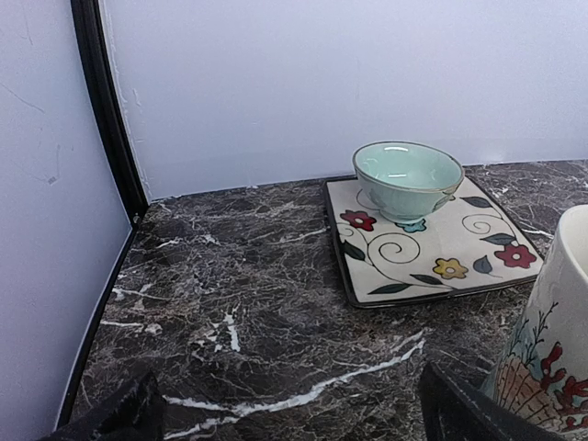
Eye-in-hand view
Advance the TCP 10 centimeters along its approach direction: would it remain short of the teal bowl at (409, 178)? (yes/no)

Yes.

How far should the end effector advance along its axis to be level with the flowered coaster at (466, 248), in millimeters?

Around 184 millimeters to go.

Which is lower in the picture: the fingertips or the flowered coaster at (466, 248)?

The fingertips are lower in the picture.

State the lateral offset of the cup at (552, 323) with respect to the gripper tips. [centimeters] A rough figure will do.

Maybe 10 centimeters to the right.

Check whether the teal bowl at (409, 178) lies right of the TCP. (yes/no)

Yes.

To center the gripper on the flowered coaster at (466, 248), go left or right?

For the flowered coaster at (466, 248), it's right.

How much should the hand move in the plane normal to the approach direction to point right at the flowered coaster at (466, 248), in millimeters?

Move 177 millimeters to the right and 51 millimeters down.

